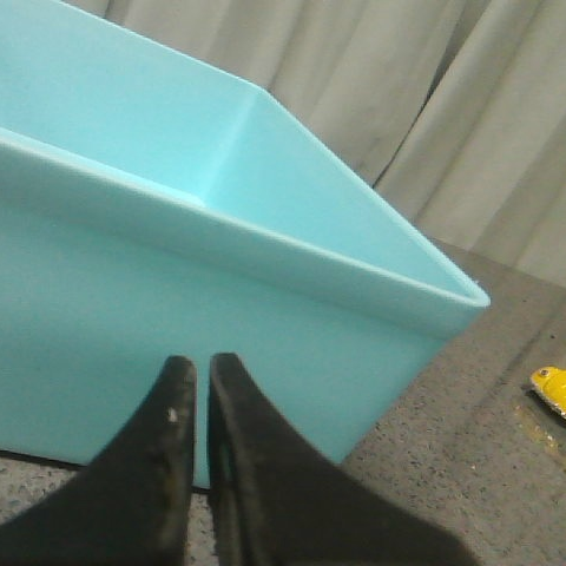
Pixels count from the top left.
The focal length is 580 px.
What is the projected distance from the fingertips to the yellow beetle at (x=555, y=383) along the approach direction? The yellow beetle at (x=555, y=383): 9.6 in.
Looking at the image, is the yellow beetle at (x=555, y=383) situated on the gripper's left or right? Hmm, right.
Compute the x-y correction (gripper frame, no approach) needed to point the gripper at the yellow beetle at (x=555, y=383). Move 9.7 in right and 5.8 in down.
